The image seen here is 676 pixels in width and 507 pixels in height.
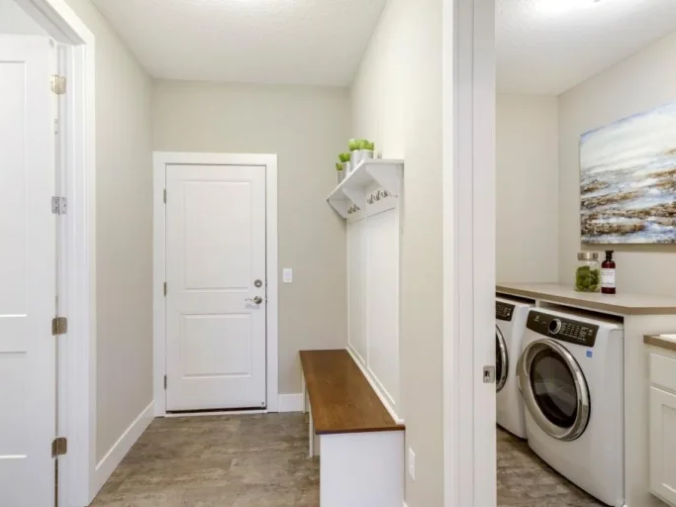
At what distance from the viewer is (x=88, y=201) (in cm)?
205

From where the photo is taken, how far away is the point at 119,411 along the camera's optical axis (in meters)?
2.47

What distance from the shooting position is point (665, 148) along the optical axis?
2578 mm

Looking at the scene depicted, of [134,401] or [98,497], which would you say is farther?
[134,401]

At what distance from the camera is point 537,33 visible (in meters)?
2.53

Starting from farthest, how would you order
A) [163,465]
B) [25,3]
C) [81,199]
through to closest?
[163,465] → [81,199] → [25,3]

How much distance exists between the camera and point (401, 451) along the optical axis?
1.95 meters

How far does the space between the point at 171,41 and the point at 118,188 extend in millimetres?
1004

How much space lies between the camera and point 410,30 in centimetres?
185

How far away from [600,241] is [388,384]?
2067 mm

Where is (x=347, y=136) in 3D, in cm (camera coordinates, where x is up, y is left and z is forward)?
(96, -8, 337)

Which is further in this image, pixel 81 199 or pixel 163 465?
pixel 163 465

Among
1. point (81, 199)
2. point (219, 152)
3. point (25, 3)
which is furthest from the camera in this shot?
point (219, 152)

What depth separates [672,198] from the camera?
2.57 m

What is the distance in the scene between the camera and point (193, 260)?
3.21 metres

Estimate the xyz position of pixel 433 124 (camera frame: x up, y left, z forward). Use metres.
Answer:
(0.48, -0.35, 1.54)

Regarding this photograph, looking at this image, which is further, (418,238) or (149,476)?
(149,476)

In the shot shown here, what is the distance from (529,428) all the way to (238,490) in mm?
1762

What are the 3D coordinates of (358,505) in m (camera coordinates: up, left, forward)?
(-1.17, -0.09, 1.92)

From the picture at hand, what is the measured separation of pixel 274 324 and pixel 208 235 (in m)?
0.88

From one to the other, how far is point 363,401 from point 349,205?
4.95ft

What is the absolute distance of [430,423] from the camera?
5.16 feet

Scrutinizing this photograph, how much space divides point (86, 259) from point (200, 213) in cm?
125
